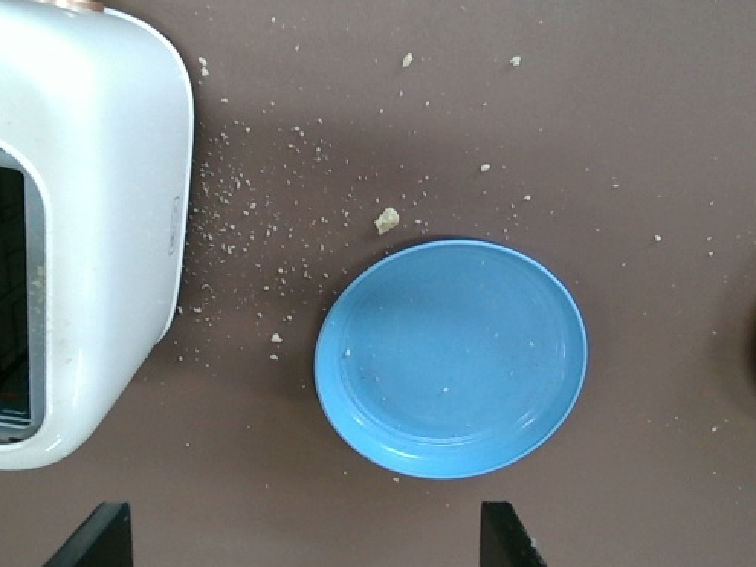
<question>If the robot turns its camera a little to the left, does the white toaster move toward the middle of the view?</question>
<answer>Yes</answer>
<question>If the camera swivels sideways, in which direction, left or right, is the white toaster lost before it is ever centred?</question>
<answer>Right</answer>
